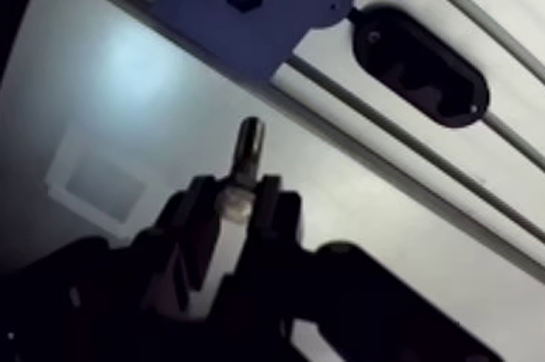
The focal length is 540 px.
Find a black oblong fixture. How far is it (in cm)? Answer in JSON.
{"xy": [403, 55], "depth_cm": 31.4}
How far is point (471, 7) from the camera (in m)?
0.328
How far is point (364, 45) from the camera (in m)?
0.329
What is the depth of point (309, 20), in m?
0.261
